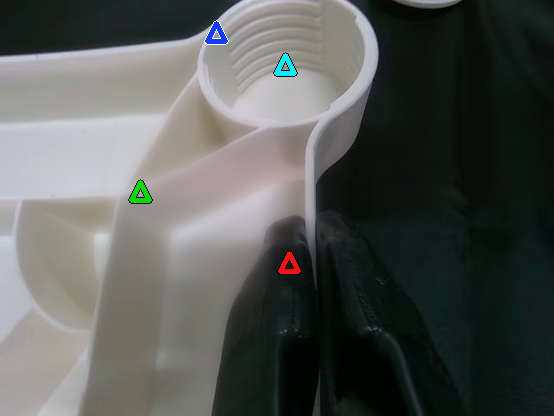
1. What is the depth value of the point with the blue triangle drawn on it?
5.0 inches.
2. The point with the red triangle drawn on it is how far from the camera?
2.7 inches.
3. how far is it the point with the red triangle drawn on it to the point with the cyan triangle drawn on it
4.3 inches.
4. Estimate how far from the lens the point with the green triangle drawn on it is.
4.6 inches.
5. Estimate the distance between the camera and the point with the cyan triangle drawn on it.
5.9 inches.
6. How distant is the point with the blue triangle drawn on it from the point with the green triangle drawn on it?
2.5 inches.
